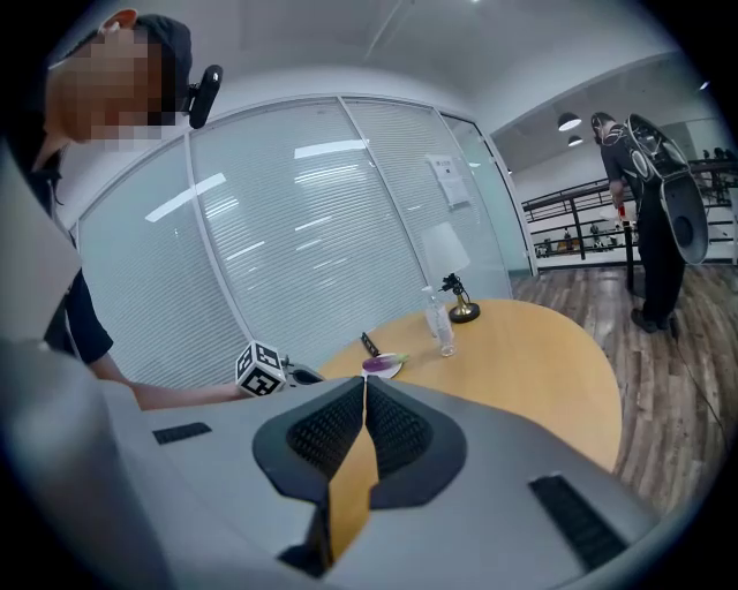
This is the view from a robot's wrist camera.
is the spot at pixel 379,304 closer than 200 centimeters to the camera
Return a boolean. true
How much distance separates the camera from the spot at pixel 284,212? Roughly is fine. approximately 84 centimeters
farther from camera: the spot at pixel 477,243 or the spot at pixel 503,226? the spot at pixel 503,226
In this photo, does the spot at pixel 472,217 lie less than 300 centimeters from the point the shot was taken from? Return a boolean. true
distance camera the spot at pixel 232,362
Roughly is fine. approximately 74 centimeters
